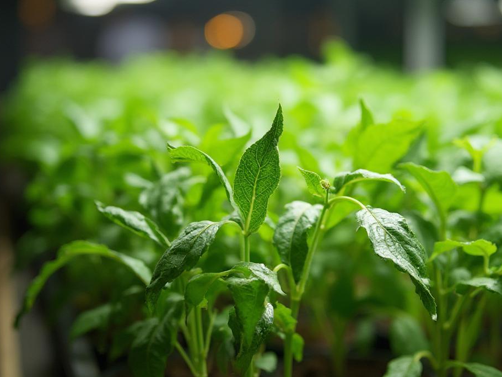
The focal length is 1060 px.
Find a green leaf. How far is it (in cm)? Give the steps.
Location: (70, 256)
Edges: (28, 286), (139, 259)
Size in pixels = √((139 - 28)² + (286 - 259)²) = 114 px
True size ≈ 5.3 cm
Depth = focal length · true size / size in pixels = 1060 · 5.3 / 114 = 49.3 cm
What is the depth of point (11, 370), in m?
0.735
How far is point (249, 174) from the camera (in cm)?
43.7
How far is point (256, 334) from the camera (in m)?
0.419
